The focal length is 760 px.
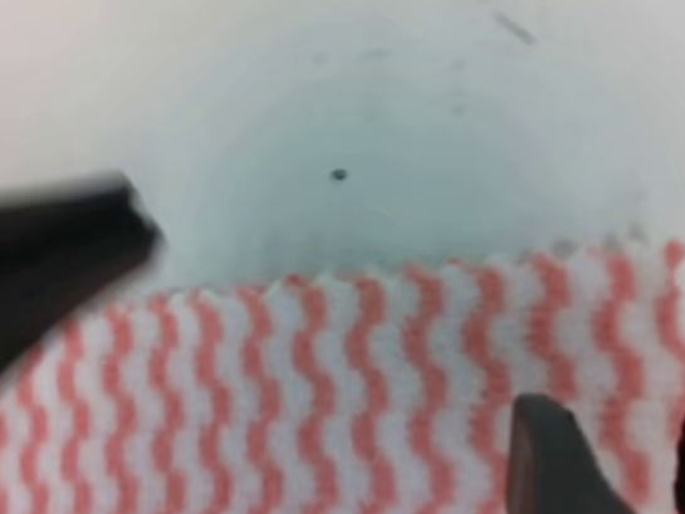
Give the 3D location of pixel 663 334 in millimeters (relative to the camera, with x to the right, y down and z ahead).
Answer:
(73, 18, 176)

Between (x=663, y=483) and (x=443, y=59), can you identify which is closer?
(x=663, y=483)

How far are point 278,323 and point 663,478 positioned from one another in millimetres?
99

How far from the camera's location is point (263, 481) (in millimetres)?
190

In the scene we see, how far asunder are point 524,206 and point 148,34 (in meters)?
0.128

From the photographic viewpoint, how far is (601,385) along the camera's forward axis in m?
0.176

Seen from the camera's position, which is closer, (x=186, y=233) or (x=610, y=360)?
(x=610, y=360)

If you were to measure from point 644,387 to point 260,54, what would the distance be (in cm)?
13.9

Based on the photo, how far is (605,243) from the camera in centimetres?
18.7

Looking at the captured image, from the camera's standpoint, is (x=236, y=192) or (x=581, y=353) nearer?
(x=581, y=353)

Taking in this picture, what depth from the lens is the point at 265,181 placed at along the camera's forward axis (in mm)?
218

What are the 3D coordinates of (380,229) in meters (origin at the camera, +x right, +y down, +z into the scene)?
(0.010, -0.007, 0.205)

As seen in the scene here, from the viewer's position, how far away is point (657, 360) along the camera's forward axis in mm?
175

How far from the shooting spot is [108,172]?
234mm

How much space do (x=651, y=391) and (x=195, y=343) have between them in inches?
4.54

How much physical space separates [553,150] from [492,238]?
2.7 cm

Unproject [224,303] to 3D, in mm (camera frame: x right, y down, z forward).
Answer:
(-33, 13, 210)

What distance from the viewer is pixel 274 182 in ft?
0.713

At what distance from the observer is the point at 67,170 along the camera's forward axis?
23.9 cm

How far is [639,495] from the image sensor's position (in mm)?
169

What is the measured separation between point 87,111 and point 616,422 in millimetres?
177
